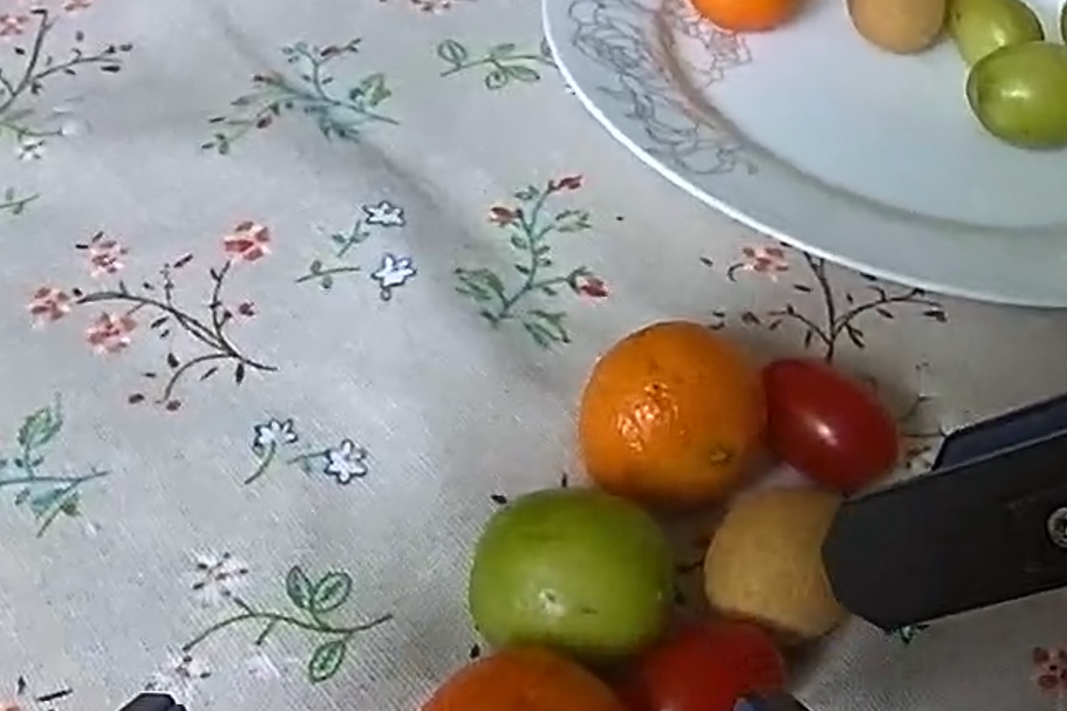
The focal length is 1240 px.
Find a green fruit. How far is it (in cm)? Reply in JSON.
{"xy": [574, 570], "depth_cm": 18.4}
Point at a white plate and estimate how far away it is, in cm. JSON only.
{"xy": [850, 151], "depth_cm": 28.2}
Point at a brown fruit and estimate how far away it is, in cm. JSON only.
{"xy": [897, 2], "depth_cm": 29.9}
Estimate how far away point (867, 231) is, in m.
0.251
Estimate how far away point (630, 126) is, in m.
0.270
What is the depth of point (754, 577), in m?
0.191
